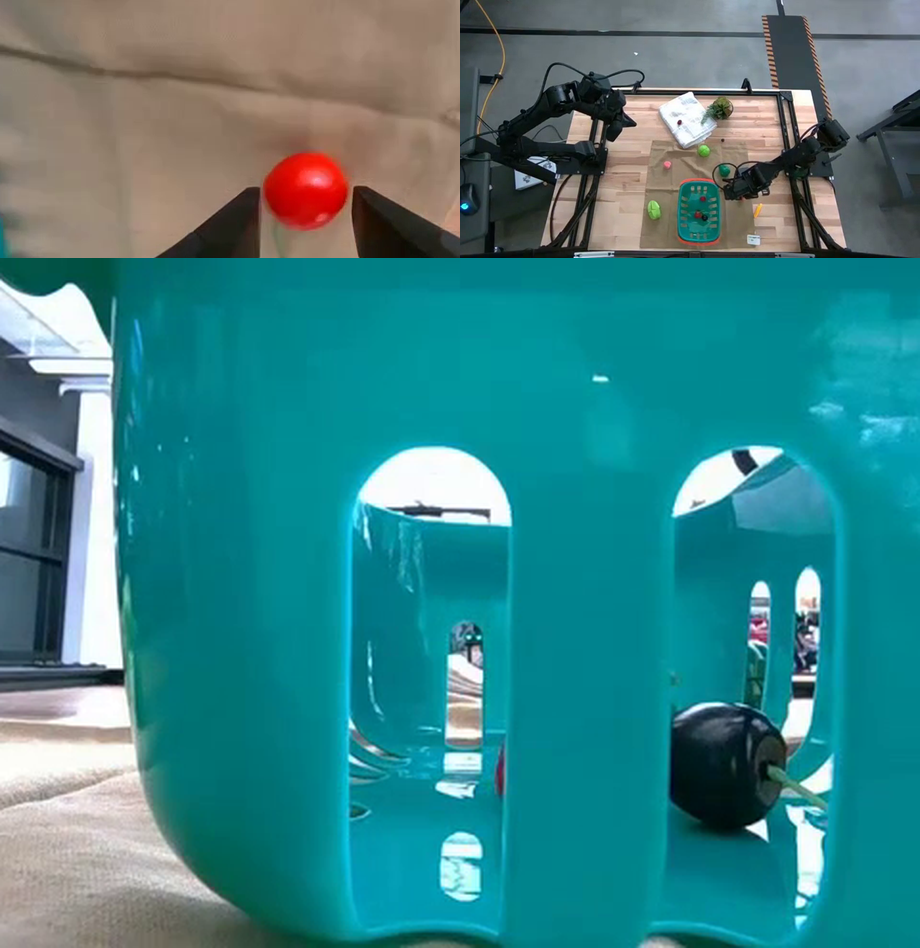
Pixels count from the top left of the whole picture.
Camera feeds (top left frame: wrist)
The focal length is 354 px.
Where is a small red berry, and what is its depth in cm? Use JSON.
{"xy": [305, 189], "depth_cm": 10.1}
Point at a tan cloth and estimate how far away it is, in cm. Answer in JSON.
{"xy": [249, 43], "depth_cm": 10.3}
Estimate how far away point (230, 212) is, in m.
0.086
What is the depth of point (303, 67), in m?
0.105
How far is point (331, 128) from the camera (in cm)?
11.4
